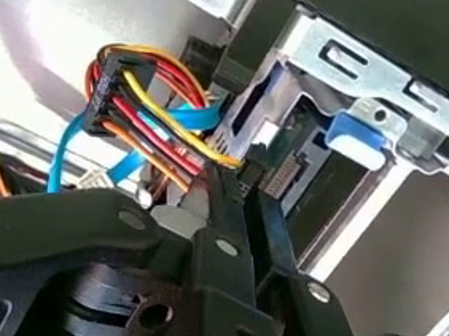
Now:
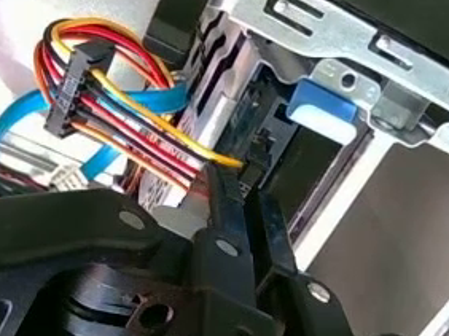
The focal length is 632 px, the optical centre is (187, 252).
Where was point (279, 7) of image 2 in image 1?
[331, 54]
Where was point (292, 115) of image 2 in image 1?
[330, 143]
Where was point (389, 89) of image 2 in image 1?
[412, 124]
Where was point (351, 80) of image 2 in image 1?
[382, 115]
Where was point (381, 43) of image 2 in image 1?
[414, 88]
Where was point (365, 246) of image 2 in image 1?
[367, 256]
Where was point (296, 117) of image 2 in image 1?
[334, 144]
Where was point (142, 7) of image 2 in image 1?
[169, 25]
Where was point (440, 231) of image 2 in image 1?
[440, 247]
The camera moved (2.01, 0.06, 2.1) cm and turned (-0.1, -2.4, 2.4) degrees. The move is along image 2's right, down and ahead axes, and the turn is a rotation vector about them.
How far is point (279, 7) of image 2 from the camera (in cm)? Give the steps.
In image 1: (331, 54)
Lens distortion: small
With the camera's turn undone = (331, 54) rotated by (0.1, 2.4, -2.4) degrees = (351, 44)
Parallax in x = 351 - 279 = 72 px
Pixels from centre = 351 - 187 = 164 px
Depth = (focal length × move right - pixels from centre × move ahead) / parallax = (632 × 2.01 - 164 × 2.1) / 72 = (1270.32 - 344.4) / 72 = 925.92 / 72 = 12.9 cm
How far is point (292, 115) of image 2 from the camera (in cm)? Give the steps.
In image 1: (330, 143)
Lens distortion: small
With the camera's turn undone = (330, 143) rotated by (0.1, 2.4, -2.4) degrees = (353, 134)
Parallax in x = 353 - 292 = 61 px
Pixels from centre = 353 - 187 = 166 px
Depth = (focal length × move right - pixels from centre × move ahead) / parallax = (632 × 2.01 - 166 × 2.1) / 61 = (1270.32 - 348.6) / 61 = 921.72 / 61 = 15.1 cm
